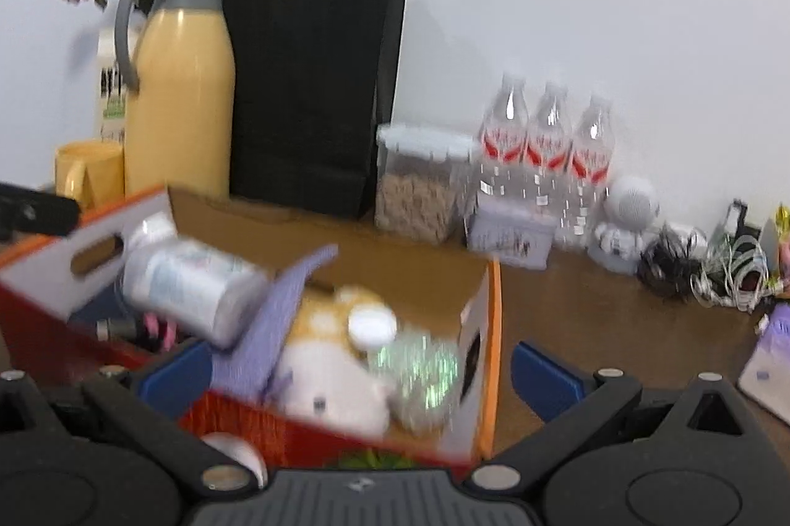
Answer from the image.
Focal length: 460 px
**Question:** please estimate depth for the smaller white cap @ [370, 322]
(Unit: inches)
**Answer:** 10.9 inches

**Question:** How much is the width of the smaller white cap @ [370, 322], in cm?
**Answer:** 3.0 centimeters

